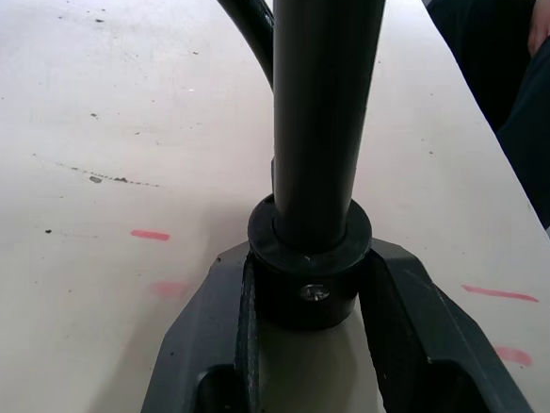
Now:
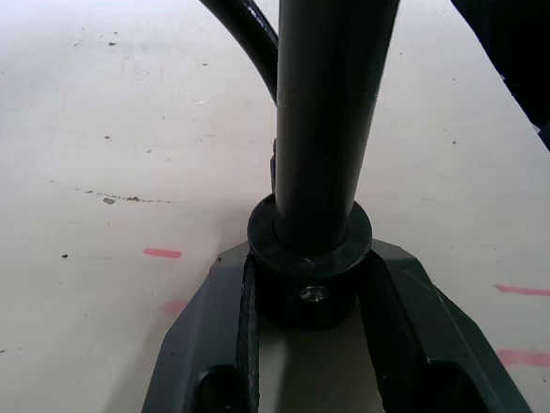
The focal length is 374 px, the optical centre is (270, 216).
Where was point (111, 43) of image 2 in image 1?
[98, 20]
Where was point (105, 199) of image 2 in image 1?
[91, 177]
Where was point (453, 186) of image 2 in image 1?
[430, 195]
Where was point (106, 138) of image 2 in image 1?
[93, 115]
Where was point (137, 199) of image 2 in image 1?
[124, 180]
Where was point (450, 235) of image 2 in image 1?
[426, 241]
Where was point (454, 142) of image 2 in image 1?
[431, 153]
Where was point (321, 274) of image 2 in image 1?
moved
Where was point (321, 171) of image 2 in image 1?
on the gripper
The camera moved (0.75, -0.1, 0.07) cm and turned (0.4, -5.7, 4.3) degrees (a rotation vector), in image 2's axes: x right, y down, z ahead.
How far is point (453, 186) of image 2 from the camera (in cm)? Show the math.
Match in image 1: (430, 195)
Lens distortion: small
Corrected for the turn = (430, 195) rotated by (-0.4, 5.7, -4.3) degrees = (474, 183)
Shift in x = 474 − 453 = 21 px
Pixels from centre = 474 − 270 = 204 px
Depth = (focal length × move right − pixels from centre × move ahead) / shift = (374 × 0.75 − 204 × 0.07) / 21 = (280.5 − 14.28) / 21 = 266.22 / 21 = 12.7 cm
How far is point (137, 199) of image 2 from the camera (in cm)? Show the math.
Match in image 1: (124, 180)
Lens distortion: small
Corrected for the turn = (124, 180) rotated by (-0.4, 5.7, -4.3) degrees = (163, 193)
Shift in x = 163 − 137 = 26 px
Pixels from centre = 163 − 270 = -107 px
Depth = (focal length × move right − pixels from centre × move ahead) / shift = (374 × 0.75 − (-107) × 0.07) / 26 = (280.5 − (-7.49)) / 26 = 287.99 / 26 = 11.1 cm
